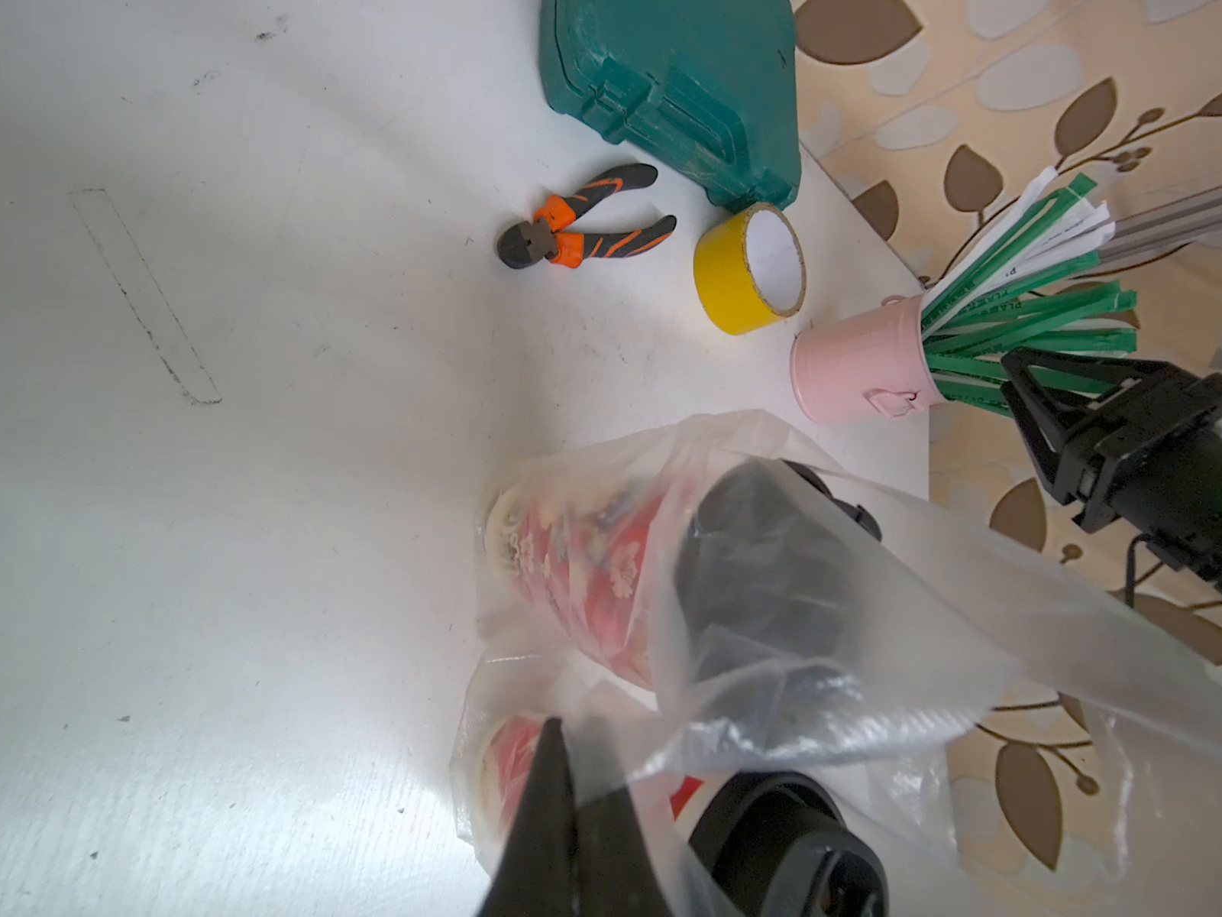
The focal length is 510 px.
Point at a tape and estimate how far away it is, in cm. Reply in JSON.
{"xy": [749, 253], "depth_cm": 42.9}
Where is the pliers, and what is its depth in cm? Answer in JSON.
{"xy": [535, 240], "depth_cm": 31.8}
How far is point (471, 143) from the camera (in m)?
0.314
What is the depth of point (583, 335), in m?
0.350
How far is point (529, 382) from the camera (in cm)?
32.2
